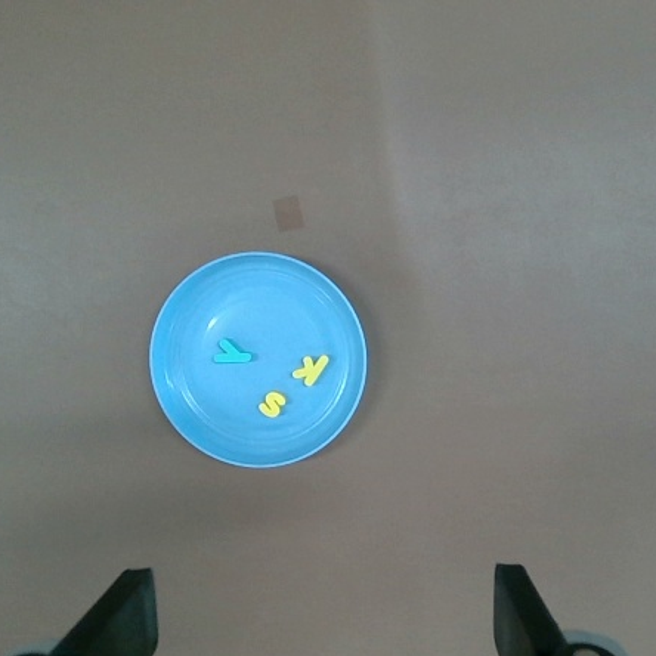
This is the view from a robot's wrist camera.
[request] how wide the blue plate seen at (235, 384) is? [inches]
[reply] 7.8 in
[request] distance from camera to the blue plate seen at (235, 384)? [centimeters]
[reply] 54.2 cm
